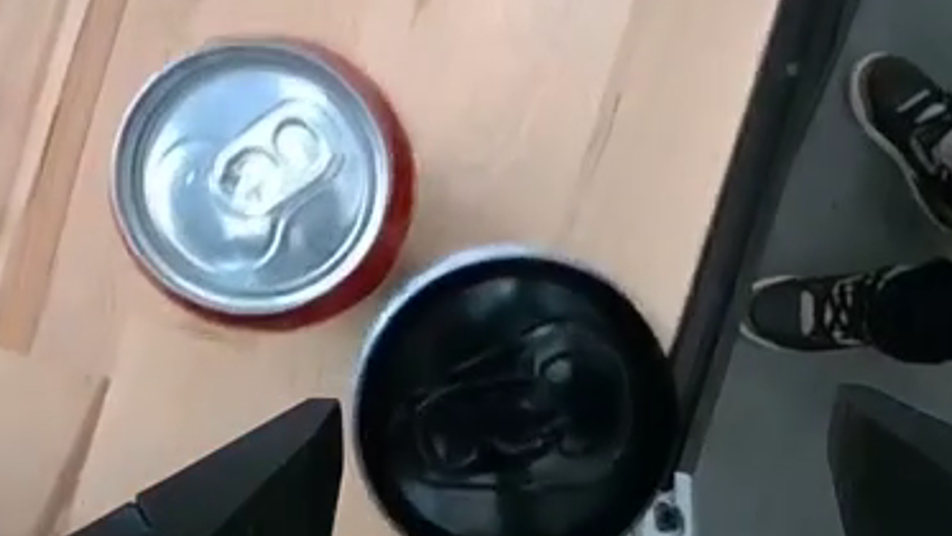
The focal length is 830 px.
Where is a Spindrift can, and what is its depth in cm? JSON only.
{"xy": [266, 172], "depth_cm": 16.4}
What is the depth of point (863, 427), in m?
0.10
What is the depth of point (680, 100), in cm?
29.8
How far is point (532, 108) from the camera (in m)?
0.29
